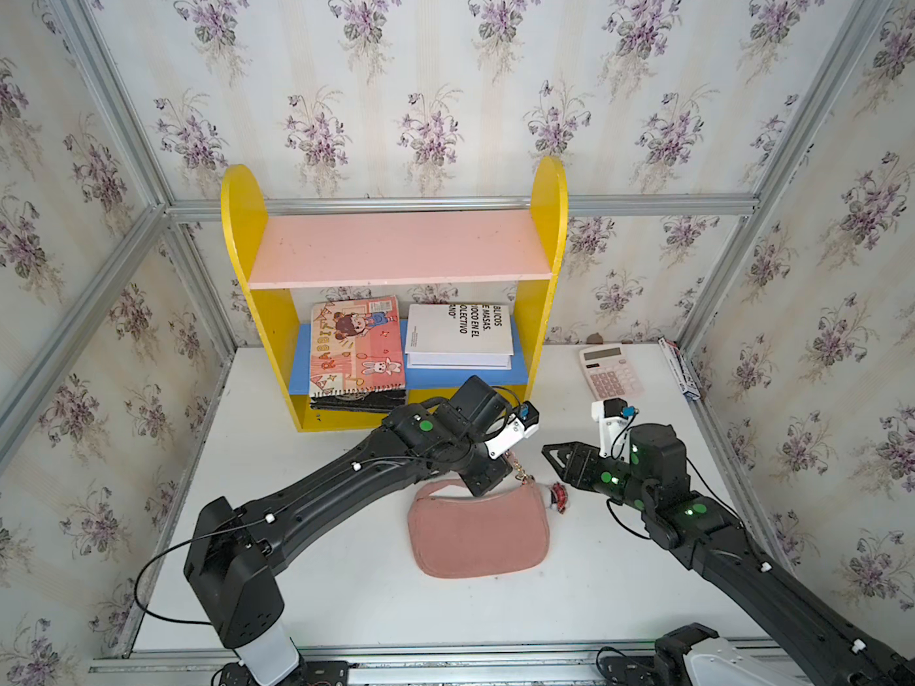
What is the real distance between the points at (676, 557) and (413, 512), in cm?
44.8
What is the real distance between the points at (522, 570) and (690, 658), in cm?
28.7
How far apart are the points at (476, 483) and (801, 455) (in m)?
0.673
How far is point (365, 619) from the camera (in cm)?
93.8
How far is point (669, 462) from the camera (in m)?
0.597
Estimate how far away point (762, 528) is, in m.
0.973
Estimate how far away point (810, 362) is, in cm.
88.9
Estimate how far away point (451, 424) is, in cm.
59.0
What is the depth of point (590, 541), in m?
0.896
